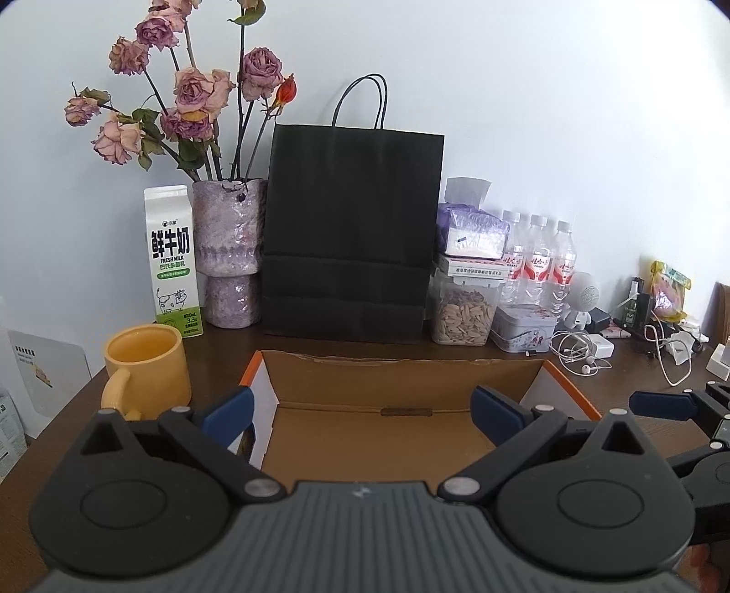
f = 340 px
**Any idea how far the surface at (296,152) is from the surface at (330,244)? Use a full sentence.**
From the surface at (296,152) to the surface at (330,244) it is 5.7 inches.

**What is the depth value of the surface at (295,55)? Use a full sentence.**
The picture puts the surface at (295,55) at a depth of 18.6 inches.

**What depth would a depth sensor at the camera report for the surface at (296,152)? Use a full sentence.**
From the lens, the surface at (296,152) is about 17.7 inches away.

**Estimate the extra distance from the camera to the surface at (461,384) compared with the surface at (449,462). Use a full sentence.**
With the surface at (449,462) set to zero depth, the surface at (461,384) sits at 2.5 inches.

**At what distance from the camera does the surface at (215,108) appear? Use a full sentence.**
In camera coordinates, the surface at (215,108) has a depth of 13.6 inches.

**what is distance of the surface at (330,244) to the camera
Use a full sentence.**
Measured from the camera, the surface at (330,244) is 19.3 inches away.

